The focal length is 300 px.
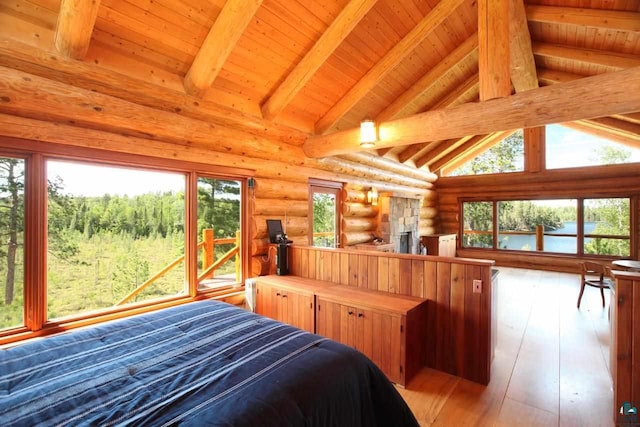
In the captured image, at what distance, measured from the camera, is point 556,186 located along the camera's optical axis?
754cm

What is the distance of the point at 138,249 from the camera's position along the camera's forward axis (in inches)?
123

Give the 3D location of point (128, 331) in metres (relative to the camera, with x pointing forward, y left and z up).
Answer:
(1.94, 1.23, -0.76)

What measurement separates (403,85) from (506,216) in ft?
18.7

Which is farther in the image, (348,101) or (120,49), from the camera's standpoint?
(348,101)

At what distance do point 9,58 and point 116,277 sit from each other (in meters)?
1.94

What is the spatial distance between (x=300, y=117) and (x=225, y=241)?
2.17 m

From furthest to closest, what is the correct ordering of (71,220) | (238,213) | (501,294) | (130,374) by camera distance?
(501,294)
(238,213)
(71,220)
(130,374)

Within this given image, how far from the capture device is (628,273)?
2090 millimetres

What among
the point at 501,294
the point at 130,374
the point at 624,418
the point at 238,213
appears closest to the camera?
the point at 130,374

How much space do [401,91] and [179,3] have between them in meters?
3.56

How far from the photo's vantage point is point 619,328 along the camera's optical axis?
84.5 inches

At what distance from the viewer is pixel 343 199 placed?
5656 millimetres

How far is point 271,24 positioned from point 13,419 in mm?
3477

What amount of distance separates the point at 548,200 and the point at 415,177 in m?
3.40

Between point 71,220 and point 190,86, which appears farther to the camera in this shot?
point 190,86

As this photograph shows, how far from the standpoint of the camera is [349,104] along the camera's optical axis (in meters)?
4.53

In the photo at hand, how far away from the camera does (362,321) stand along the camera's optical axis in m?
2.93

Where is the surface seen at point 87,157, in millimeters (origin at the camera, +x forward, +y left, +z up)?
(2654, 2036, 490)

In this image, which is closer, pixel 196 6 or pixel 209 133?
pixel 196 6

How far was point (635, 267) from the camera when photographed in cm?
394

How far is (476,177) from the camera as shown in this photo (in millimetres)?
8641

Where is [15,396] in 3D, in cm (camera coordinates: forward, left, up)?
(126, 126, -76)
